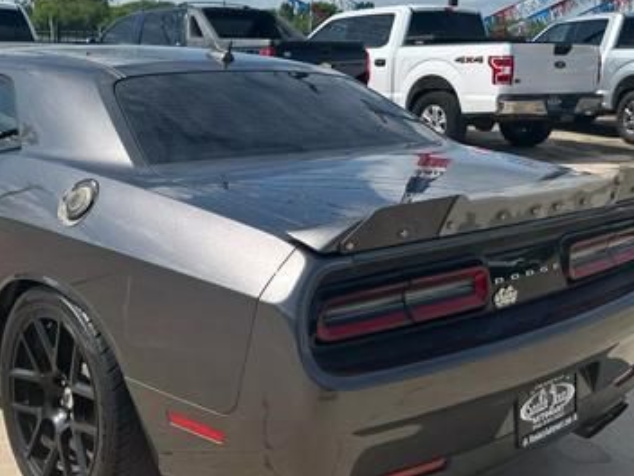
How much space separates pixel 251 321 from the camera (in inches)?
83.3

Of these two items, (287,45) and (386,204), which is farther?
(287,45)

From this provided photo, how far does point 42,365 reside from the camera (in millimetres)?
2823

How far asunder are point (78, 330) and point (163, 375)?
1.25 ft

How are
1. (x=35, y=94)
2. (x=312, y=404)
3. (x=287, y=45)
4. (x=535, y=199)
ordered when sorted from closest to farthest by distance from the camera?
(x=312, y=404) → (x=535, y=199) → (x=35, y=94) → (x=287, y=45)

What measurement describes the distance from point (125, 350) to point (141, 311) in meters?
0.15

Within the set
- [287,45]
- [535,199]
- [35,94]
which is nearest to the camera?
[535,199]

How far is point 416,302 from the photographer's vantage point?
2.32 m

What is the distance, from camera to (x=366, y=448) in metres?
2.16

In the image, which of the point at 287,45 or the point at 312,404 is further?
the point at 287,45

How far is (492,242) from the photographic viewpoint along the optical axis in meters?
2.47

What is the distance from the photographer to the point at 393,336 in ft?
7.47

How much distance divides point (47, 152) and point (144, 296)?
0.85 metres

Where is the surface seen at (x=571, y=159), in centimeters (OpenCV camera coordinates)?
(332, -103, 1200)

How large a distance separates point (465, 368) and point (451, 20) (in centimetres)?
1079

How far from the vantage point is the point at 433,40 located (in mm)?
12161

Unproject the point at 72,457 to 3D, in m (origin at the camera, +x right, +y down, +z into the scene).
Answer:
(-0.77, 0.69, 2.75)

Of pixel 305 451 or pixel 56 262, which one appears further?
pixel 56 262

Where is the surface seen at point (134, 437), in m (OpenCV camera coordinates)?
(-0.53, 0.57, 2.53)

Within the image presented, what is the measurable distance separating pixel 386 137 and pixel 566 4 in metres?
18.6

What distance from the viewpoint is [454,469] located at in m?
2.40

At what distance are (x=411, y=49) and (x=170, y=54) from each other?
859cm

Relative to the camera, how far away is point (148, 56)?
139 inches
